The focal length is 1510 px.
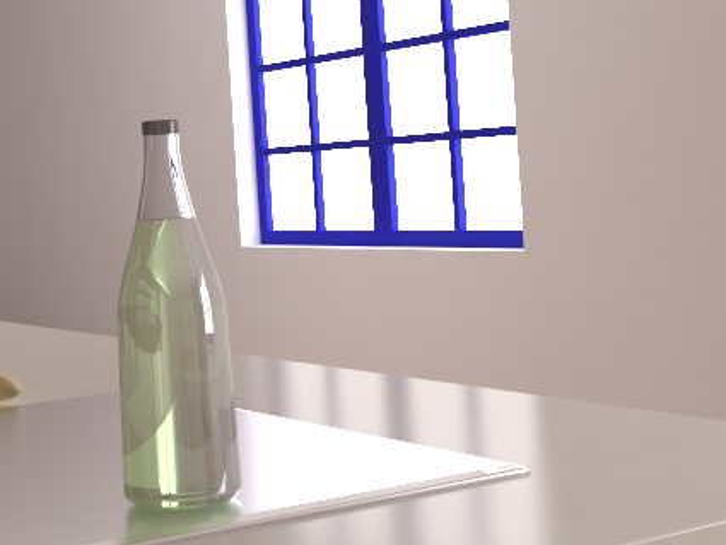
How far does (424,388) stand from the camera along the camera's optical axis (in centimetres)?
137

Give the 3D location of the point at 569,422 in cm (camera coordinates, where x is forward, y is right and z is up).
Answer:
(116, 15, -11)

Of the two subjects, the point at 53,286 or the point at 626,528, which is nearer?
the point at 626,528

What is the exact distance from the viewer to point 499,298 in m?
4.87

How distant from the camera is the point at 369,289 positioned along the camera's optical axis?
5.44m

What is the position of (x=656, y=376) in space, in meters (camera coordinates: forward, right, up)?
(4.36, 0.81, -0.29)

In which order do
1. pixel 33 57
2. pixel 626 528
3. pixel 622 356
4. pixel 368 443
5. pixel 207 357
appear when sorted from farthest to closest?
pixel 33 57 > pixel 622 356 > pixel 368 443 > pixel 207 357 > pixel 626 528

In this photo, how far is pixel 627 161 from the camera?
4.36 metres

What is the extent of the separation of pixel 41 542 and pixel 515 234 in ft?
13.6

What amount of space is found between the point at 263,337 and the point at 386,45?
136 centimetres

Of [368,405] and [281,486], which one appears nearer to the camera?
[281,486]

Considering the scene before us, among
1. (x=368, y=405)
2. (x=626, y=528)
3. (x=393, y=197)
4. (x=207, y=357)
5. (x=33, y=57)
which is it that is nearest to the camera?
(x=626, y=528)

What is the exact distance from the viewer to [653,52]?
424 cm

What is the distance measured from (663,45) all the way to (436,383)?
9.83 ft

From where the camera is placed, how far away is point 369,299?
5452 millimetres

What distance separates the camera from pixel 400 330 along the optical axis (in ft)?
17.5

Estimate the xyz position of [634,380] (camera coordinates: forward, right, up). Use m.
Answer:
(4.43, 0.76, -0.30)

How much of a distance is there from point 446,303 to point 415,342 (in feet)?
0.76

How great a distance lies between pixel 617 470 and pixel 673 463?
1.6 inches

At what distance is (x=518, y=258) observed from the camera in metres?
4.78

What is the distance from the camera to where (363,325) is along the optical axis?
217 inches

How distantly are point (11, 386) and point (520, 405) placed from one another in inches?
18.2

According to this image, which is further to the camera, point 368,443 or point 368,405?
point 368,405
